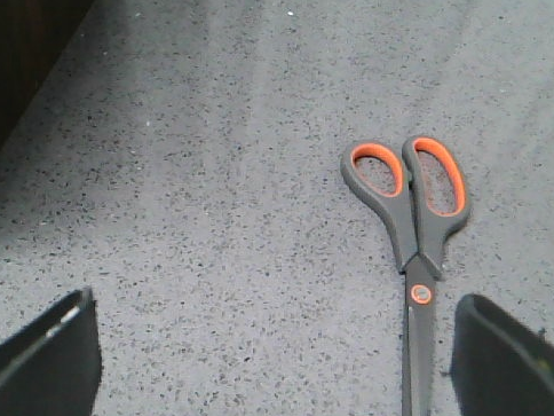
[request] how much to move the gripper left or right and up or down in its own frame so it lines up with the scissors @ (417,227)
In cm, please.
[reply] Right by 7.7 centimetres and down by 6.8 centimetres
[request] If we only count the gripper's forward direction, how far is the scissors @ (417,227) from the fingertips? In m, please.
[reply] 0.191 metres
